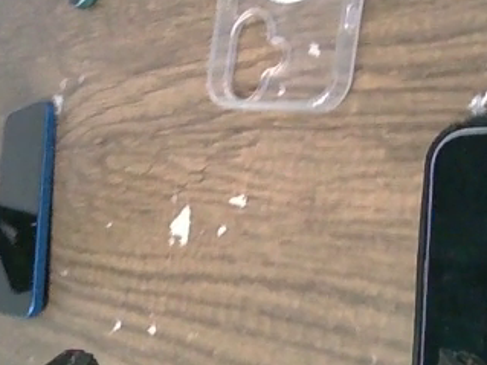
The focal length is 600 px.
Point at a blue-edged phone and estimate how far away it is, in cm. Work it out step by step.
Position in the image: (22, 257)
Edge pixels: (17, 316), (29, 106)
Apparent span = sqrt((29 - 17)^2 + (316 - 106)^2) = 210 px
Physical span: about 14.7 cm
Depth = focal length * physical span / apparent span = 600 * 14.7 / 210 = 42.0 cm
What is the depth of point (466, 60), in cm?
20.0
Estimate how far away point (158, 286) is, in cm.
30.9
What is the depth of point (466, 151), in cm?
18.4
